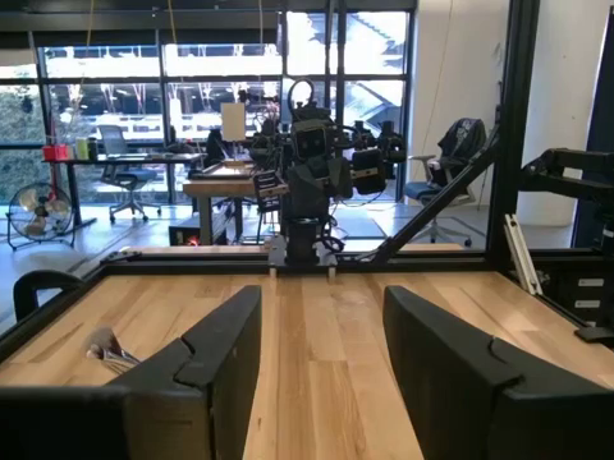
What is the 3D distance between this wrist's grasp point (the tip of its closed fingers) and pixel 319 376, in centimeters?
36.8

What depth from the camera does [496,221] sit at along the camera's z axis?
2.452ft

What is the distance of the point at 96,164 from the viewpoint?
369.7 cm

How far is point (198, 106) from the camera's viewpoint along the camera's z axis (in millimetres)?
3910

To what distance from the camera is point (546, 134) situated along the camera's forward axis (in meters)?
3.65

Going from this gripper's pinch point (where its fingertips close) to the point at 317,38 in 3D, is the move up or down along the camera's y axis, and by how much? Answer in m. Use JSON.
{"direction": "up", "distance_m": 1.740}

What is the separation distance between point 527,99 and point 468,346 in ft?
2.42

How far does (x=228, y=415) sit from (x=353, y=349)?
17.90 inches

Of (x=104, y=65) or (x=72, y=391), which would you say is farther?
(x=104, y=65)

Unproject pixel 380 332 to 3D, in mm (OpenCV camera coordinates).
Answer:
(96, 134, 545)

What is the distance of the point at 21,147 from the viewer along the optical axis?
151.13 inches

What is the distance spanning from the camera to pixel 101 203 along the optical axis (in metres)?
4.18

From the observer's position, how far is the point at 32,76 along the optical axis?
3760 mm

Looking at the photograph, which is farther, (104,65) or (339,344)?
(104,65)

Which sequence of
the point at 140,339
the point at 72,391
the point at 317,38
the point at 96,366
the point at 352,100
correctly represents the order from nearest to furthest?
1. the point at 72,391
2. the point at 96,366
3. the point at 140,339
4. the point at 317,38
5. the point at 352,100

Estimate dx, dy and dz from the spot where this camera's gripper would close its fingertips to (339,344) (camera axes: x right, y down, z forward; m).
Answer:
(0.035, 0.122, 0.404)

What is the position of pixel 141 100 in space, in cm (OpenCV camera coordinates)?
(-157.6, -123.5, 387.1)

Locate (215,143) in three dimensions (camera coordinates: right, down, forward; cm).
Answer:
(-73.6, -69.3, 330.6)

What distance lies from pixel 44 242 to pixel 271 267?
3.77 metres

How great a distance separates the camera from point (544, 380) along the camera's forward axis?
6.1cm

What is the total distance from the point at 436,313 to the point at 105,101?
4.42m

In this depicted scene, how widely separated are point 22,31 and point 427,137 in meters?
3.92

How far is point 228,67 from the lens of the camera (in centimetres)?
386.2

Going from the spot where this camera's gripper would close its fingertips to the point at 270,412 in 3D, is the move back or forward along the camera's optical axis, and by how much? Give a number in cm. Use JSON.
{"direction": "forward", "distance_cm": 28.1}

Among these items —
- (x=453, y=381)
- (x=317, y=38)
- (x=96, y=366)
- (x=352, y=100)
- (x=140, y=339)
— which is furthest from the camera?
(x=352, y=100)

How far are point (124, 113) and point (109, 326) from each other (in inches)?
151.63

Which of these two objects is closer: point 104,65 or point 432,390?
point 432,390
